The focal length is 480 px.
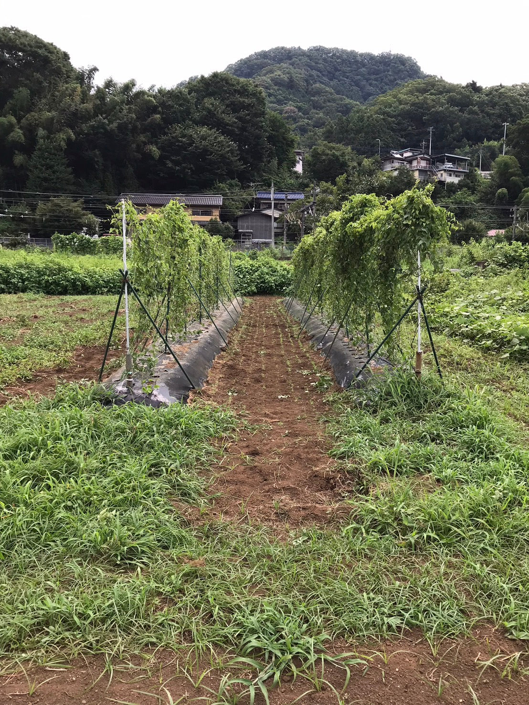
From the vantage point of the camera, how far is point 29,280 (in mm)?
17125

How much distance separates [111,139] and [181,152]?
255 inches

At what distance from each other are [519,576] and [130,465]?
2.82 metres

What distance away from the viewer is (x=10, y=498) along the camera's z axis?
340cm

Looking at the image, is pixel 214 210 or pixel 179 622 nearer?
pixel 179 622

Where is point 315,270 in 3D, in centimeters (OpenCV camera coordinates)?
(132, -211, 1230)

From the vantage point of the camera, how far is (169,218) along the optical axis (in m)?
7.14

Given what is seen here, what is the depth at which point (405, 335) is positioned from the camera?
8.96 metres

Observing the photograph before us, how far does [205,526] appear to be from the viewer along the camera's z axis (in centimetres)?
336

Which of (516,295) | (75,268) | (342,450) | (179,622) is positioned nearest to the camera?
(179,622)

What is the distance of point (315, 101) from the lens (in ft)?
242

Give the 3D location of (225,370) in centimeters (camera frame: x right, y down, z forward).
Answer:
(-63, 28, 766)

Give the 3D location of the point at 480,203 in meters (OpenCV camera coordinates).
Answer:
(19.67, -13.56, 43.31)

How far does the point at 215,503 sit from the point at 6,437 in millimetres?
1917

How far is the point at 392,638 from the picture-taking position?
244 centimetres

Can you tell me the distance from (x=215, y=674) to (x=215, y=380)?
4.96 meters

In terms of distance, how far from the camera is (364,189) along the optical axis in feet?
129

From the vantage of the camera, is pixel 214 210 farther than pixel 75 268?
Yes

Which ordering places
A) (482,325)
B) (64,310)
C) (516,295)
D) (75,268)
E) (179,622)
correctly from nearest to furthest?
(179,622), (482,325), (516,295), (64,310), (75,268)

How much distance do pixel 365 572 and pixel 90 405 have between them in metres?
3.37

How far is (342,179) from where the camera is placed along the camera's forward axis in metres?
40.1

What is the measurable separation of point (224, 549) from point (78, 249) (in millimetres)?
24120

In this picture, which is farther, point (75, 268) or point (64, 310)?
point (75, 268)
